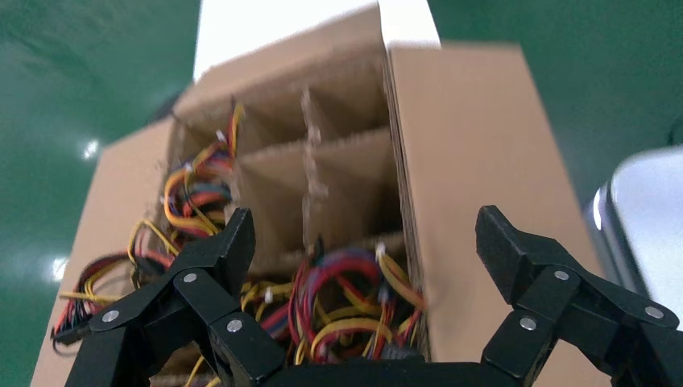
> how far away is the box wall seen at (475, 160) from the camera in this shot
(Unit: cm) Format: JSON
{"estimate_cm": 26.9}
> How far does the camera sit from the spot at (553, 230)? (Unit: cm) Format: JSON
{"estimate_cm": 24.4}
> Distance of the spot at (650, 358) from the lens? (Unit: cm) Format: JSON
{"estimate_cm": 8.0}
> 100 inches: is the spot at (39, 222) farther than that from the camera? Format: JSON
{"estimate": false}
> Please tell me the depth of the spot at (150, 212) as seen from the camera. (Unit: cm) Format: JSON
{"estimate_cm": 35.1}
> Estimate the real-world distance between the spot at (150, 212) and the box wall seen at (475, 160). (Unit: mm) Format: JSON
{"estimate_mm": 310}
